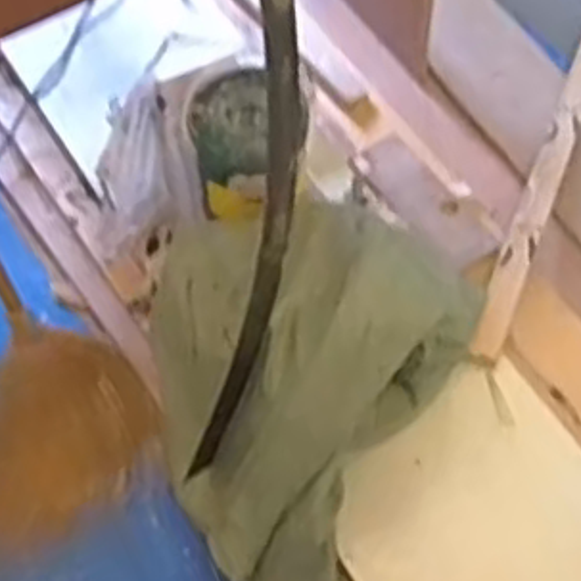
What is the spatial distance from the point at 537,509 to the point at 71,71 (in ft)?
3.702

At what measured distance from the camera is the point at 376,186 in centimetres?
183.4

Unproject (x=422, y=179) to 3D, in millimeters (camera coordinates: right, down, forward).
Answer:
(223, -187, 1873)

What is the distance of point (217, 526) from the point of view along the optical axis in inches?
60.57

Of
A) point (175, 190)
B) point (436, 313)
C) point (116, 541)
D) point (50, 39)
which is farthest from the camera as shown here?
point (50, 39)

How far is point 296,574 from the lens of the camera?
1.502m

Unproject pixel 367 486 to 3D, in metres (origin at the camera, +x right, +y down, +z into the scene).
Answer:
(0.107, 0.272, 1.536)

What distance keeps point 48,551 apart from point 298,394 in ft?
1.705

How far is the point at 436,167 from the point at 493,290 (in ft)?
0.808

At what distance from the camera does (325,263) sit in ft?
4.895

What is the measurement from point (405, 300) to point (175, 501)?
505mm

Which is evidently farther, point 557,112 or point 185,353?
point 557,112

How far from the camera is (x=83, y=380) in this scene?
69.04 inches

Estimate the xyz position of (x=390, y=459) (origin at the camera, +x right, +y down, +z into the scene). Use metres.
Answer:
(0.140, 0.238, 1.556)

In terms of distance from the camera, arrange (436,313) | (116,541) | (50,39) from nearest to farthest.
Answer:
(436,313) < (116,541) < (50,39)

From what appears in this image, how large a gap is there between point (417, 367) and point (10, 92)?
103.7cm

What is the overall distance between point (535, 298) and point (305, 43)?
62.6cm

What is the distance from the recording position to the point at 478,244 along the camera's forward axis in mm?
1832

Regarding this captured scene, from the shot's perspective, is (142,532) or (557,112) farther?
(557,112)

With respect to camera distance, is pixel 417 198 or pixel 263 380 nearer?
pixel 263 380

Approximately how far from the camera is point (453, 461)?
1572mm

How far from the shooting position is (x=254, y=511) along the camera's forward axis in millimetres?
1500

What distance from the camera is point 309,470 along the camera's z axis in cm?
145.6
